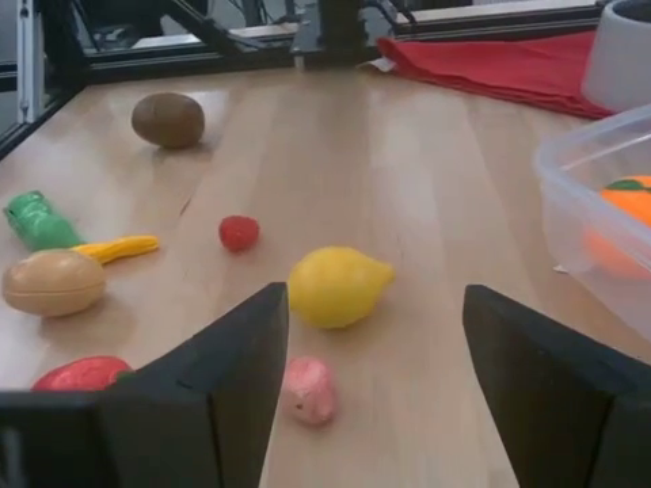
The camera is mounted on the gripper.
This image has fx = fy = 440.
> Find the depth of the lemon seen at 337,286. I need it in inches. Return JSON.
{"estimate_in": 8.8}
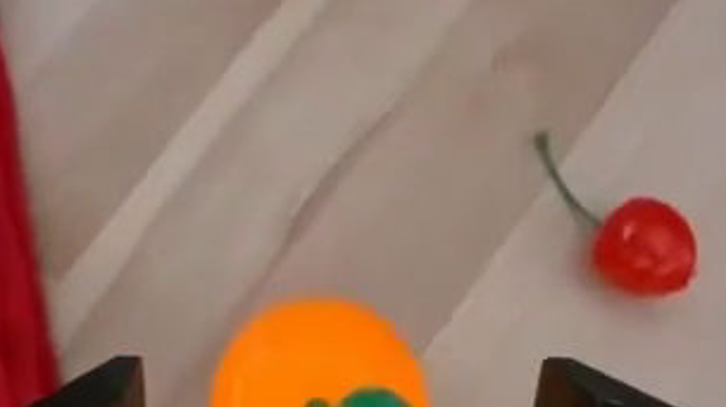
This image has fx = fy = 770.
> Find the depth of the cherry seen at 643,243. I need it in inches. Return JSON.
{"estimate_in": 7.9}
